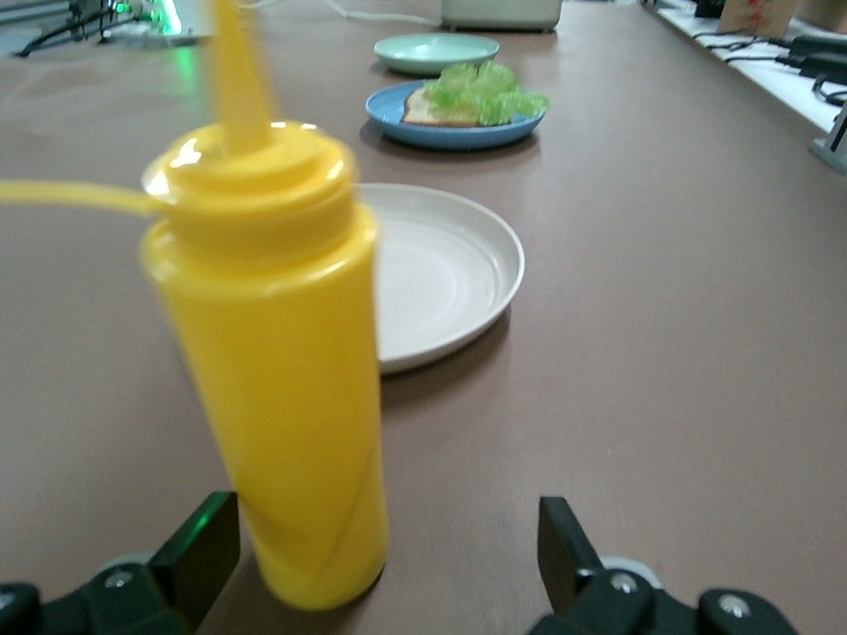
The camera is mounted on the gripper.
I need to point straight at the yellow squeeze bottle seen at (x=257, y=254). How much left/right, how much up/down? (in centimeters) Roughly is fine. Don't use digits. left: two centimetres, then up: eight centimetres
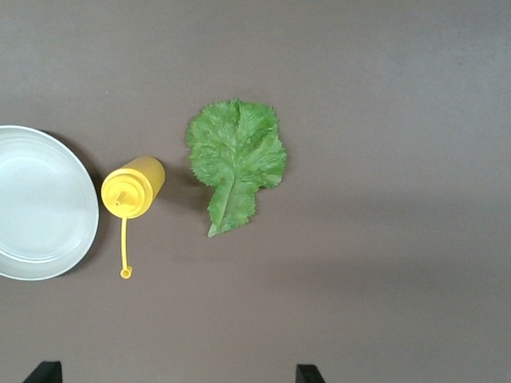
I need to point straight at the leaf. How much left/right, how much up/down? (in centimeters) Roughly is fine. Don't use digits. right: five centimetres, then up: twelve centimetres
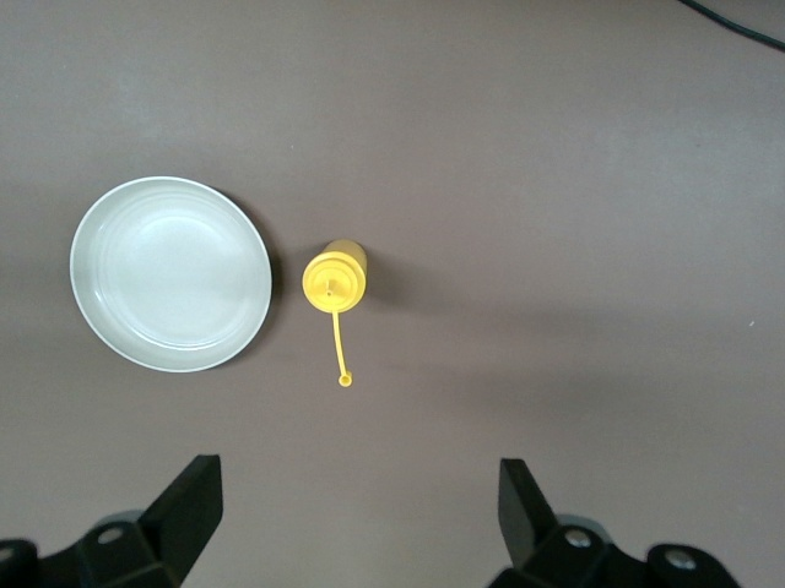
I need to point straight at the yellow squeeze bottle. How much left/right, how much up/down? (in centimeters) Roughly is fine. Don't use digits. left: three centimetres, then up: five centimetres
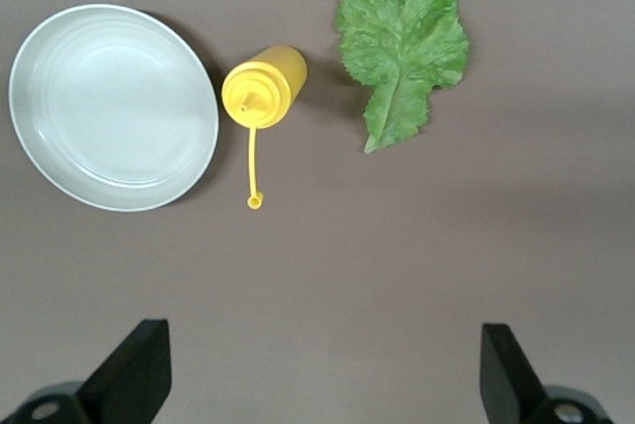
I need to point straight at the leaf. How much left/right, how much up/down? (in centimeters) Roughly is fine. Don't use digits. right: five centimetres, then up: eleven centimetres
